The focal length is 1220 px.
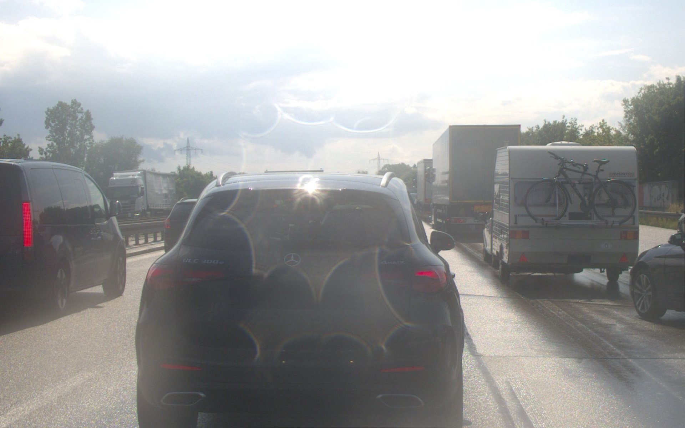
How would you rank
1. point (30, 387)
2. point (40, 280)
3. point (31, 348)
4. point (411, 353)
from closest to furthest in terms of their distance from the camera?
1. point (411, 353)
2. point (30, 387)
3. point (31, 348)
4. point (40, 280)

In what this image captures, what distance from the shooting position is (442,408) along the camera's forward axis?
616 centimetres

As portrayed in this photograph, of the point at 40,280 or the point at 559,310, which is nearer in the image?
the point at 40,280

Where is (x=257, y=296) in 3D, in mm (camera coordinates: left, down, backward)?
(428, 444, -6309)

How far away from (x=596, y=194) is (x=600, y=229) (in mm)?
3513

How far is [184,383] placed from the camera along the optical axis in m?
6.28

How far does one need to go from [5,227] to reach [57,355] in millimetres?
3001

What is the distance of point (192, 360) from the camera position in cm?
631

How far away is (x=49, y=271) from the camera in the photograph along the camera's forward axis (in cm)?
1436

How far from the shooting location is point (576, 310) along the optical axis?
19966mm

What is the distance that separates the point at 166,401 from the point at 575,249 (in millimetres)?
14478

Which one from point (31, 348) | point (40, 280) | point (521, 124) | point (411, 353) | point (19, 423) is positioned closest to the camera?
point (411, 353)

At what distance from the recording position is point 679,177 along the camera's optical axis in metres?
72.0

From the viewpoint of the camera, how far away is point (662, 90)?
7607 cm

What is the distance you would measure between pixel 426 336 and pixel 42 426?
3.10 m

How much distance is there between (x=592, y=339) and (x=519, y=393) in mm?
10761

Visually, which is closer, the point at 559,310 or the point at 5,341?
the point at 5,341

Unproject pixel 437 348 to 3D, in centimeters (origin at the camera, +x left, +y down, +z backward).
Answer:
(-50, 71, -627)

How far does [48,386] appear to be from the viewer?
9704 mm

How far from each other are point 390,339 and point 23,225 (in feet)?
28.7

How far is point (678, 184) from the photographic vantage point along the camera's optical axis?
6898 cm

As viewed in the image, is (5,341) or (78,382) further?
(5,341)

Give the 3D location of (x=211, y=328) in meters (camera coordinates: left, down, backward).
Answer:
(0.67, 0.61, -6.32)
